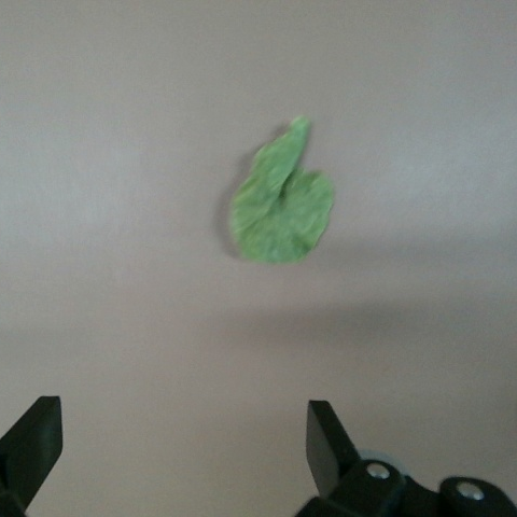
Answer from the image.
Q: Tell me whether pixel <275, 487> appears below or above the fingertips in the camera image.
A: Pixel <275, 487> appears below the fingertips in the camera image.
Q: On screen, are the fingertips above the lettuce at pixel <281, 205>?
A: No.
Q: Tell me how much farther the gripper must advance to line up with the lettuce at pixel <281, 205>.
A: 0.274 metres from the fingertips.
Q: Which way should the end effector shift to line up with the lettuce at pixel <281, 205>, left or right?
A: Easy: right.
